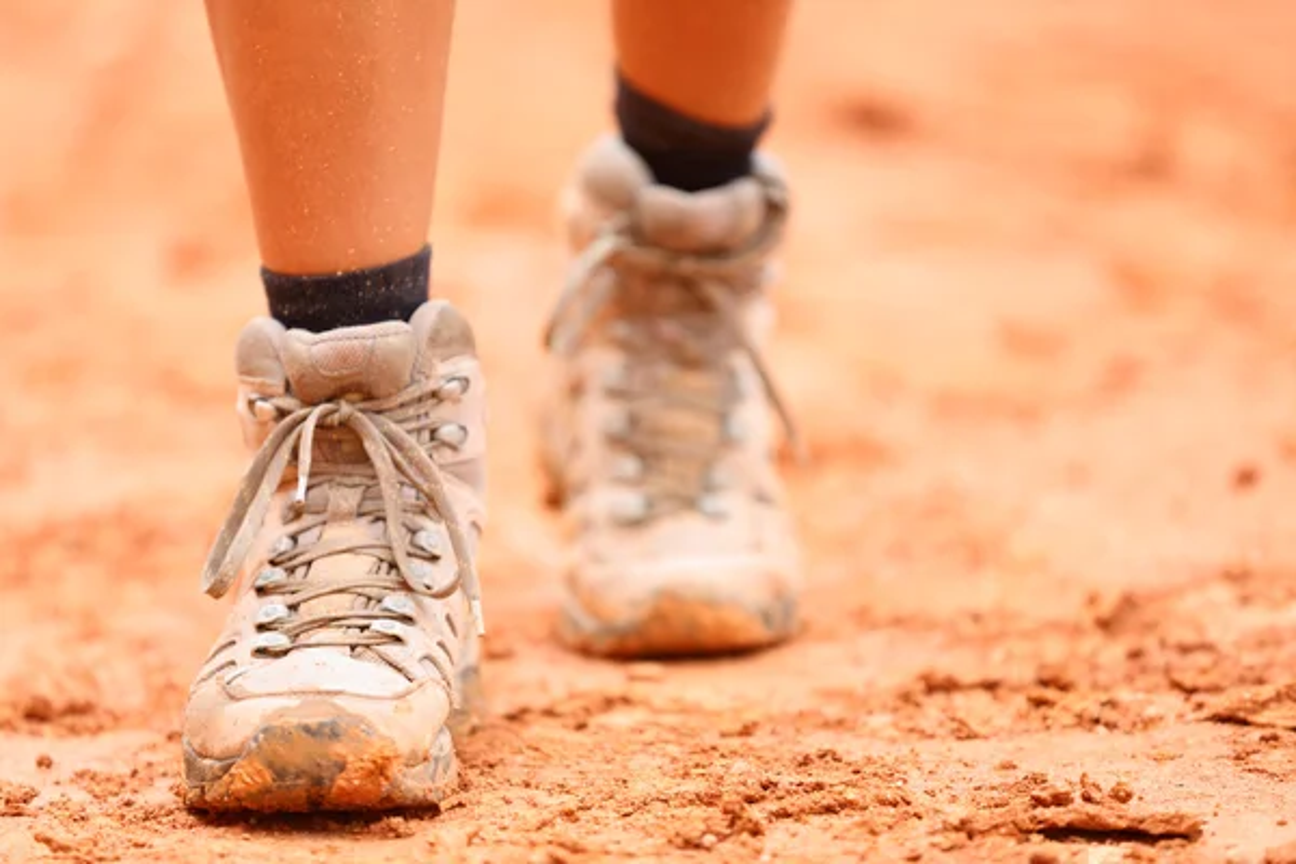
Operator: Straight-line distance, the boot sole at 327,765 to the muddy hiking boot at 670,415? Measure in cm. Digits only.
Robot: 36.8
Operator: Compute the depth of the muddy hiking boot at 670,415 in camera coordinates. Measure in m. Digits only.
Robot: 1.243
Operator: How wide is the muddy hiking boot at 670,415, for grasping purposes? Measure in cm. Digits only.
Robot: 11.7
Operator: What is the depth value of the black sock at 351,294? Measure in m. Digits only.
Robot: 1.019
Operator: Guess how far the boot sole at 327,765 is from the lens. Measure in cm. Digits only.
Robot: 92.4
